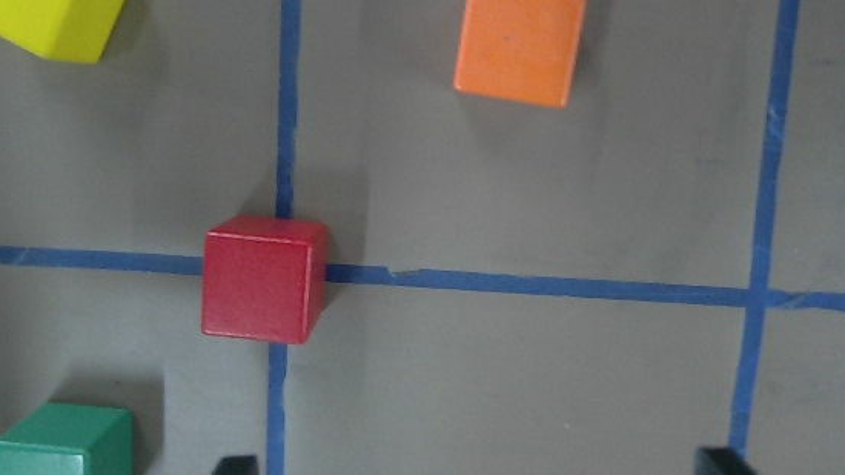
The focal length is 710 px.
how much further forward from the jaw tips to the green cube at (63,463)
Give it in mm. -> 169mm
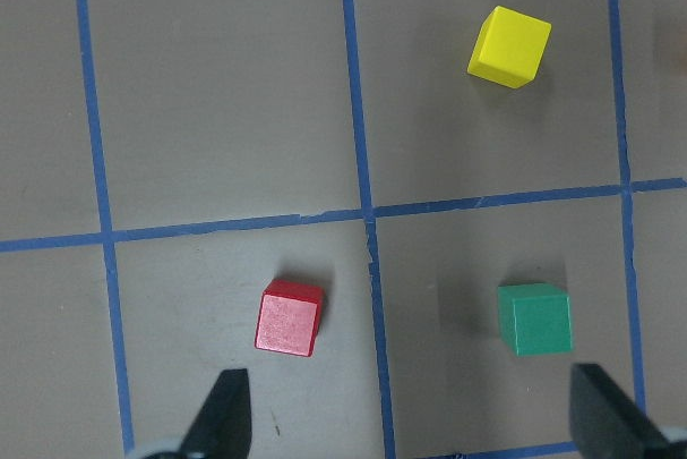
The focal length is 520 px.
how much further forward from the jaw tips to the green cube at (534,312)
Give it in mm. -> 274mm
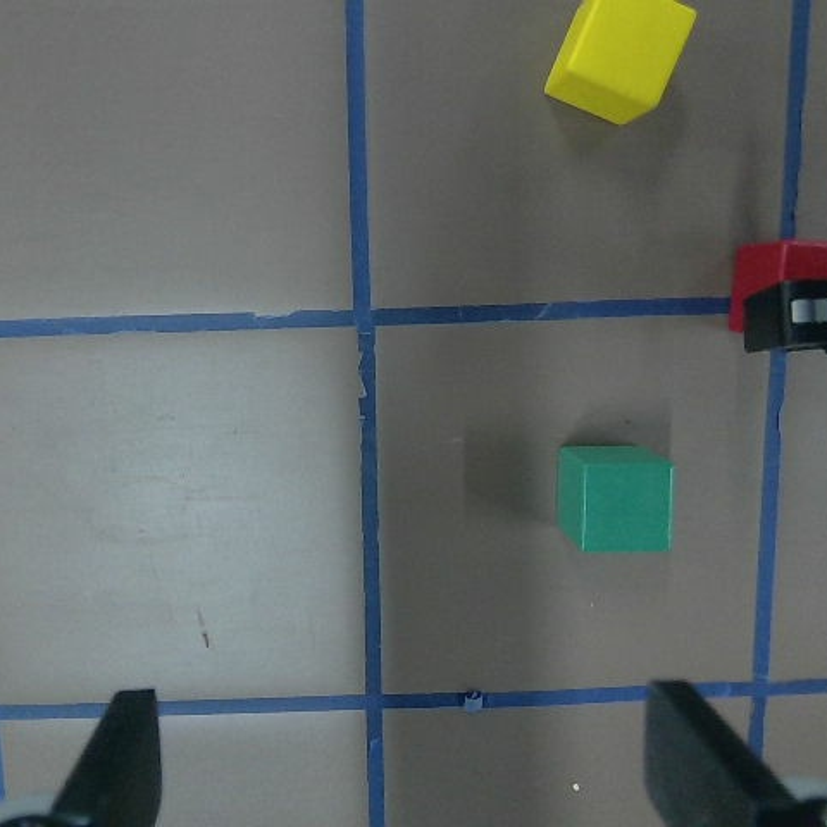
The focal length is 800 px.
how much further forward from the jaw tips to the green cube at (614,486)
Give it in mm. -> 267mm
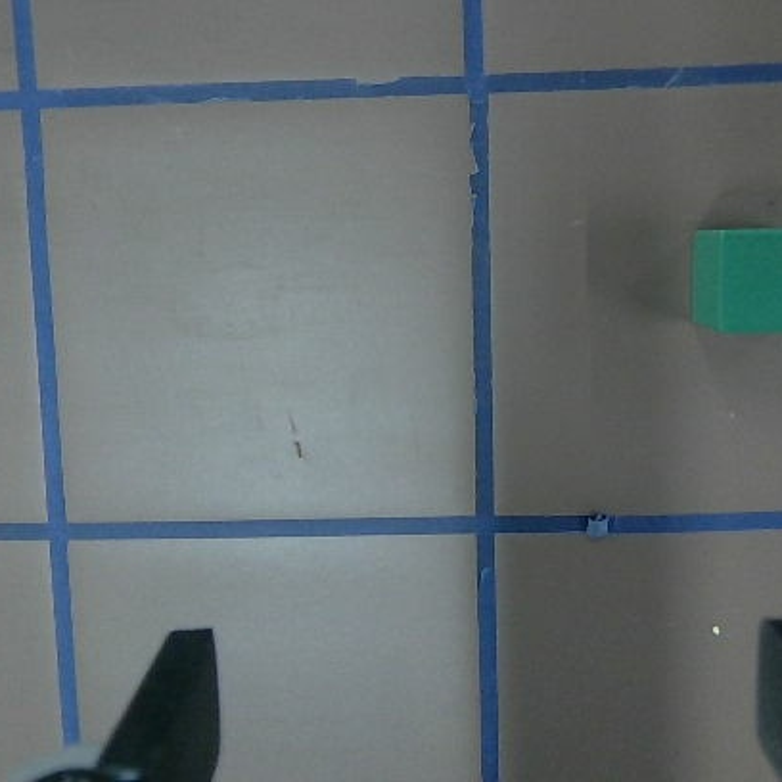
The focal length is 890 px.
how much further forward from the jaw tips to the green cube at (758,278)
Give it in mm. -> 271mm
